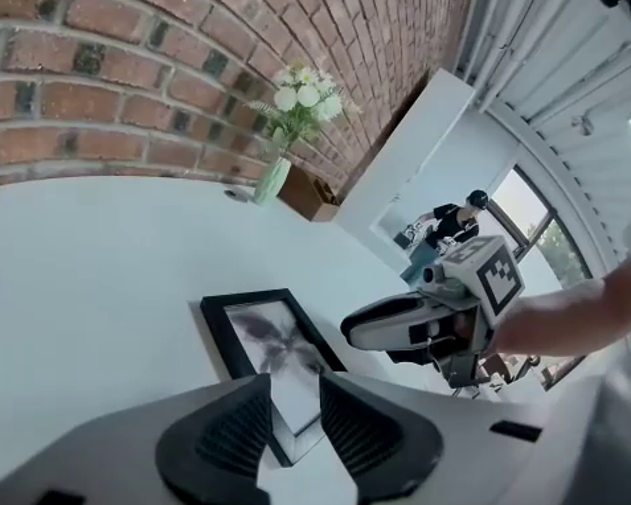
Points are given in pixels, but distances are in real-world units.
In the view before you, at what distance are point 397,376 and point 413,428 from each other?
281 mm

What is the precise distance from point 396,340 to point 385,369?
5.11 inches

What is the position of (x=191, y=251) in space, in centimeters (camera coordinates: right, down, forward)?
(-15.1, -0.3, 21.6)

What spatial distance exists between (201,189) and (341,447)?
0.445m

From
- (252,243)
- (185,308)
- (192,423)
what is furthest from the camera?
(252,243)

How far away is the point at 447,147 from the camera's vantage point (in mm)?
2036

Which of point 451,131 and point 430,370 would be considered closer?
point 430,370

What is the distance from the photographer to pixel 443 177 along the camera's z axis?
211.4 cm

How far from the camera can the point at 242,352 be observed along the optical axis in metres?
0.143

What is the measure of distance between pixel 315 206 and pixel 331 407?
569 mm

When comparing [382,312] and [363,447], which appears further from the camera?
[382,312]

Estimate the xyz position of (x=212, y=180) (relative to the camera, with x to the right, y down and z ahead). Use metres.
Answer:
(-0.242, -0.178, 0.430)

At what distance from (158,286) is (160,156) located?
0.914 feet

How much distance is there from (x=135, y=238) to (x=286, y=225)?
331 millimetres

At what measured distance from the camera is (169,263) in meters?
0.181

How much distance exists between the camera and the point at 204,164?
0.381 m

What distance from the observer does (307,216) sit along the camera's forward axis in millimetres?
621

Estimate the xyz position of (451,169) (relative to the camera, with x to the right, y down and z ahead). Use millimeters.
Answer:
(1591, -976, 2072)

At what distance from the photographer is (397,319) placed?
7.21 inches

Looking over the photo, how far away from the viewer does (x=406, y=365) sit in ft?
0.999

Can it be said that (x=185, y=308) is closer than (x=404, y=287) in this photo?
Yes

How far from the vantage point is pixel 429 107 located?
1.019 metres

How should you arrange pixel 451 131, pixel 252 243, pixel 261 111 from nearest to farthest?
pixel 252 243 → pixel 261 111 → pixel 451 131
